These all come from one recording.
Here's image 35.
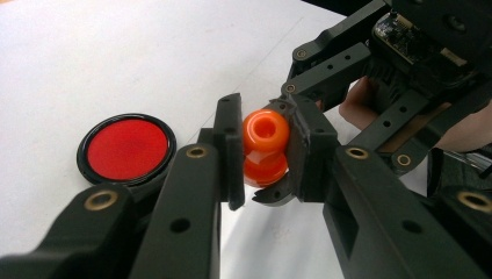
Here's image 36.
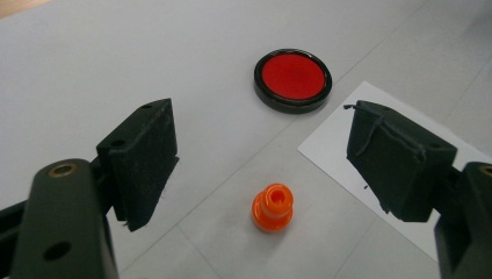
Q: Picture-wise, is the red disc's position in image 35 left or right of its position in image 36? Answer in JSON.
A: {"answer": "left"}
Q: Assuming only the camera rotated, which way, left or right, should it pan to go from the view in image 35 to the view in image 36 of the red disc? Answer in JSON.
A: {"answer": "left"}
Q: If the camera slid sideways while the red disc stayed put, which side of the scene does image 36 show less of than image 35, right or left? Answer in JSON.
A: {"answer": "right"}
